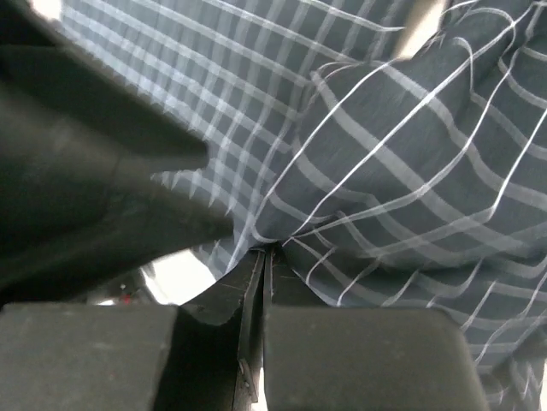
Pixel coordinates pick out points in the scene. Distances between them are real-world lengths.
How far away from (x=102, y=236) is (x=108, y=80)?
6.0cm

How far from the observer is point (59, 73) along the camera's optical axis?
116 mm

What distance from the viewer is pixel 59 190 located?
90 mm

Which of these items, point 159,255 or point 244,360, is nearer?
point 244,360

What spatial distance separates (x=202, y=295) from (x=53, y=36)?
0.100 metres

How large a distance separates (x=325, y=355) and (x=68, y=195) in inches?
3.49

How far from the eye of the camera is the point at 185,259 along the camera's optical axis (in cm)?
40.0

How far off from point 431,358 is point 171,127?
13.9 cm

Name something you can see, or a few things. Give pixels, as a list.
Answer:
- pillowcase (402, 171)

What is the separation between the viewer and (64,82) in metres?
0.118

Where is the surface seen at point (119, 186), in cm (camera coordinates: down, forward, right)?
(-0.6, 9.8, -4.7)

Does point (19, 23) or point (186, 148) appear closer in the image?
point (19, 23)

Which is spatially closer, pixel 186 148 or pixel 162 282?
pixel 186 148

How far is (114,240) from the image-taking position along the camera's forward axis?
0.110 meters

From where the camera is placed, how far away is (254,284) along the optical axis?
9.3cm

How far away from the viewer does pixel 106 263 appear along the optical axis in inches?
4.37

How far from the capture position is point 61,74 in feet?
0.381

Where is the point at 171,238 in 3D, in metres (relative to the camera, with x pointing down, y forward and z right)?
(0.012, 0.122, -0.040)
